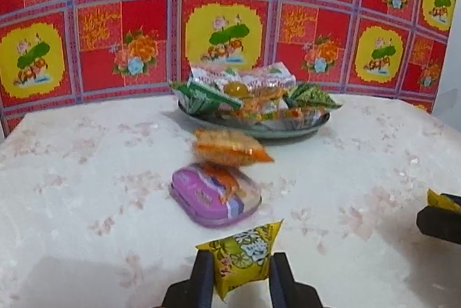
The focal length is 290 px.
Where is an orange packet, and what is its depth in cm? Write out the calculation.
Location: (230, 145)
Edges: (193, 145), (267, 152)
Span in pixels = sqrt((267 - 193)^2 + (152 - 145)^2) = 74 px
Actual span: about 4.6 cm
Distance = focal length * actual span / span in pixels = 290 * 4.6 / 74 = 18.0 cm
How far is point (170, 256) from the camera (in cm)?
15.8
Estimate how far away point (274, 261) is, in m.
0.110
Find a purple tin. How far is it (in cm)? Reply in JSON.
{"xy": [213, 198], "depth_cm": 17.7}
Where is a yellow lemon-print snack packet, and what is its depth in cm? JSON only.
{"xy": [245, 260], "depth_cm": 11.8}
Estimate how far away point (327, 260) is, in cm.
16.3
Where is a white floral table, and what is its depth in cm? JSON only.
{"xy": [61, 240], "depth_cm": 15.7}
